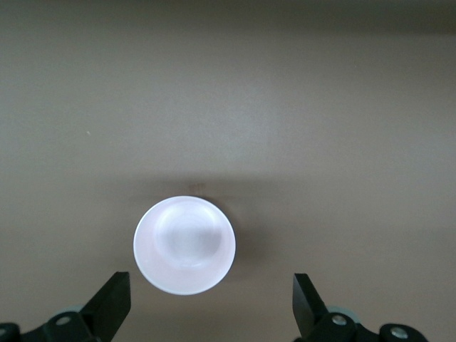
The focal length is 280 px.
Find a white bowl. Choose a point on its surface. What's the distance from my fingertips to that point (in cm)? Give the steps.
Where the fingertips would meet: pixel (212, 278), depth ≈ 16.4 cm
White bowl: pixel (184, 242), depth ≈ 36.7 cm
Ahead = object depth − fingertip depth = 36.7 − 16.4 = 20.3 cm
Right of the fingertips ≈ -5.1 cm
Down from the fingertips ≈ 2.9 cm
Distance = √(ahead² + right² + down²) = √(20.3² + (-5.1)² + 2.9²) = 21.1 cm
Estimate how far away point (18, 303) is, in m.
0.361
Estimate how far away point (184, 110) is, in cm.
35.7
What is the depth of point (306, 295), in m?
0.124
